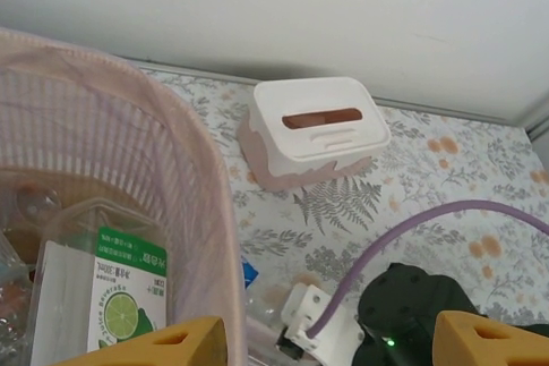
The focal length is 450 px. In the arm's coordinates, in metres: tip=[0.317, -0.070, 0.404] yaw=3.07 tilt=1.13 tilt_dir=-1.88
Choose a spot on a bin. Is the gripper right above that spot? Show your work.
Bin: at (58, 110)
Spot straight below the gripper: below the picture
Offset right in the picture ≈ -0.099 m
Offset up in the picture ≈ 0.145 m
Picture right, in the arm's axes = (cos(yaw), sin(yaw)) = (cos(3.07), sin(3.07)) = (-0.997, 0.072)
Picture up, in the arm's axes = (-sin(yaw), cos(yaw)) = (-0.072, -0.997)
Move = offset right * picture right + offset up * picture up = -0.099 * (-0.997, 0.072) + 0.145 * (-0.072, -0.997) = (0.088, -0.152) m
New position = tip + move = (0.317, -0.070) + (0.088, -0.152) = (0.405, -0.222) m
Length of the move = sqrt(0.088^2 + (-0.152)^2) = 0.176 m
Lined up (within 0.02 m)? 0.176 >= 0.02, so no
